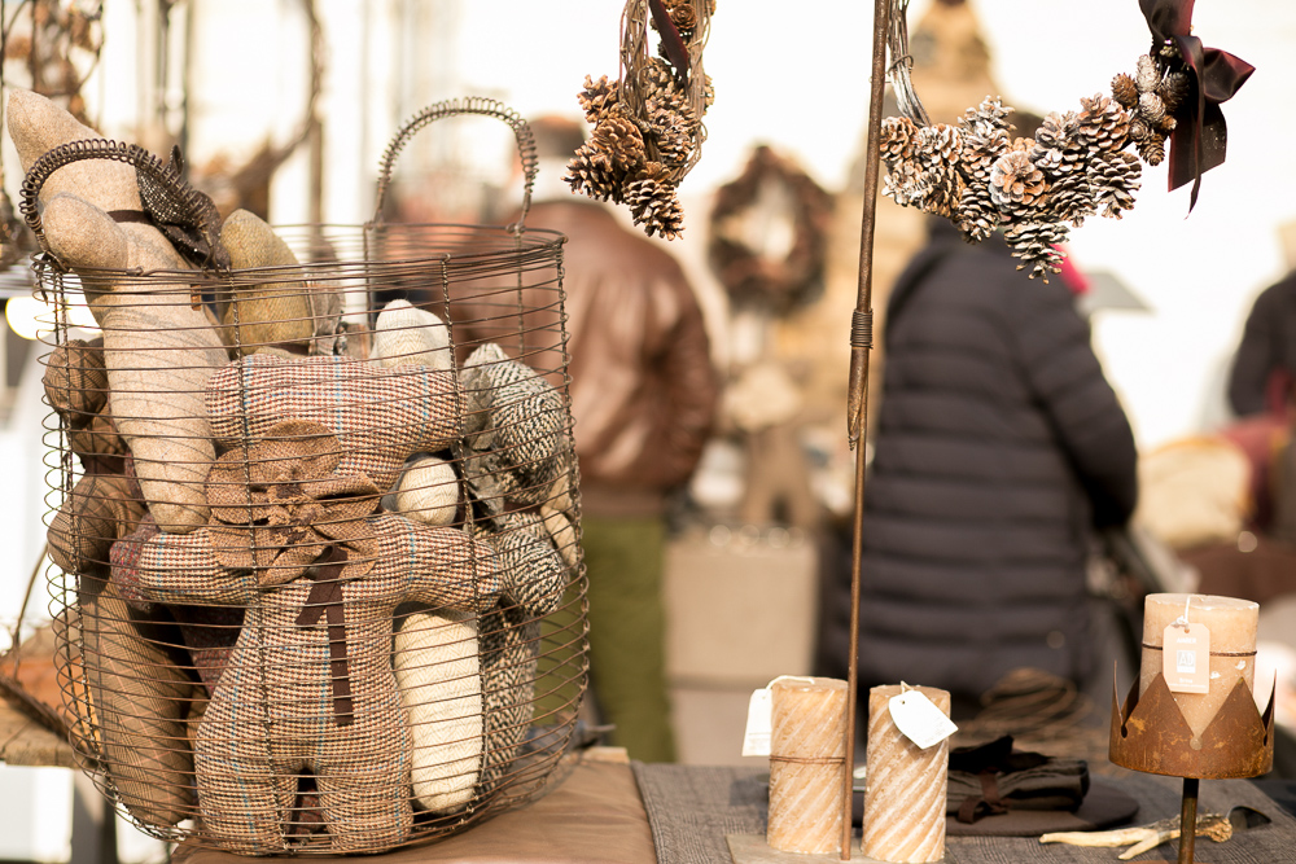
The distance from the camera to the beige candle @ (x=806, y=763) comes out to 143 cm.
From the viewpoint of this photo, the tweed fabric toy @ (x=312, y=679) is 130 cm away.
The image puts the pine cone @ (x=940, y=167) at a depth of 138 cm.
As the crow flies, point (x=1215, y=75) to the pine cone @ (x=940, y=167) is 21 cm.
The image puts point (x=1215, y=75) at a depth of 133 cm.
Relative to the camera, point (x=993, y=218) sits at a depth of 137 cm.
